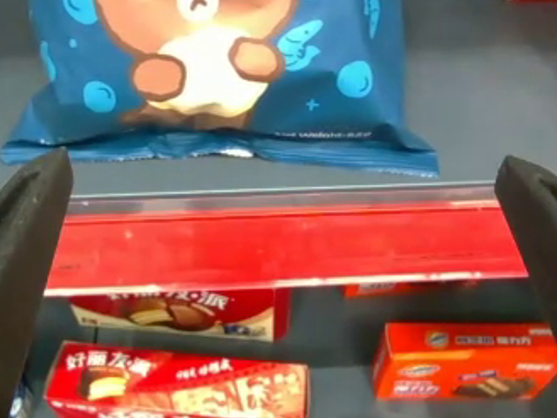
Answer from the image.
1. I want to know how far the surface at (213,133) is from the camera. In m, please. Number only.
0.266
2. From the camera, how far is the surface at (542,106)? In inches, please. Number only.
12.1
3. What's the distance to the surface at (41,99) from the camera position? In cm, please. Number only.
26.3
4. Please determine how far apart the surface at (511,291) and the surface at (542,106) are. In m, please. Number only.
0.448
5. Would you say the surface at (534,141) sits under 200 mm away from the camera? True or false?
False.
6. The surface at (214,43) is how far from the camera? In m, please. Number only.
0.234
